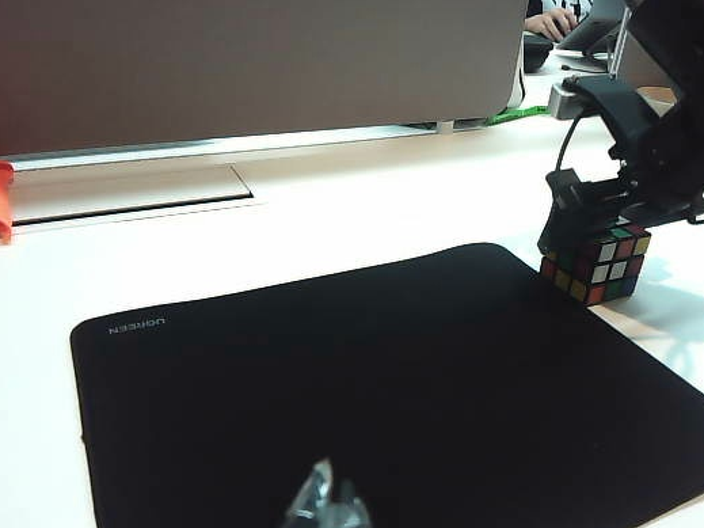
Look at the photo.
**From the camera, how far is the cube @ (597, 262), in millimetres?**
466 mm

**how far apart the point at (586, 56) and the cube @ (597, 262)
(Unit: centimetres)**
110 cm

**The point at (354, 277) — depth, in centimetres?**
51 cm

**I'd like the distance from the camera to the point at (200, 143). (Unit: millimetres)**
762 mm

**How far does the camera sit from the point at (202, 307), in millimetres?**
459 mm

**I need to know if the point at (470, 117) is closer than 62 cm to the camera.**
no

